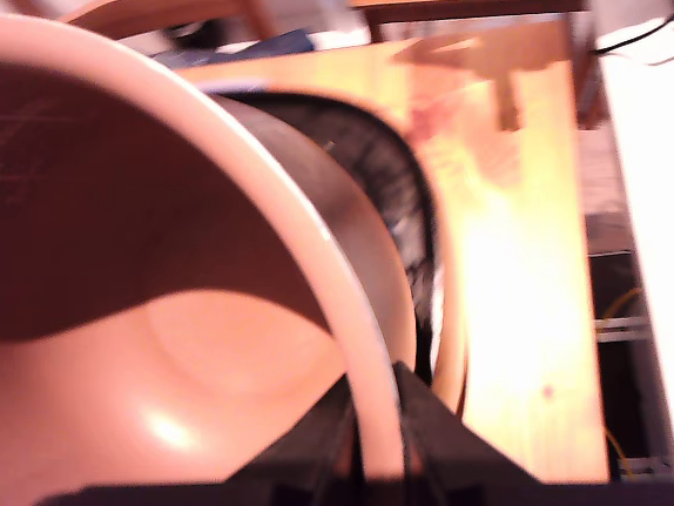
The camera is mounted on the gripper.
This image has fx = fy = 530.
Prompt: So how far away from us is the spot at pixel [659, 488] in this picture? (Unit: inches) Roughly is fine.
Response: 2

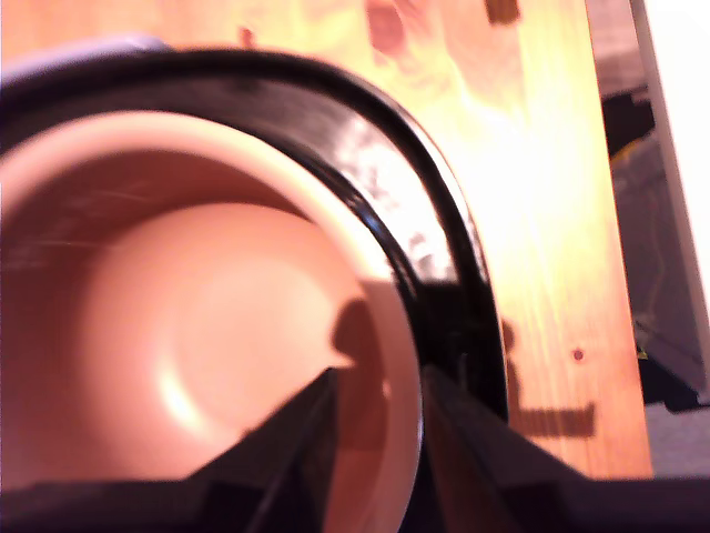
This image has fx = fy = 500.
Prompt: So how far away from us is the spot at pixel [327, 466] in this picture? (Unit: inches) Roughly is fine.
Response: 4

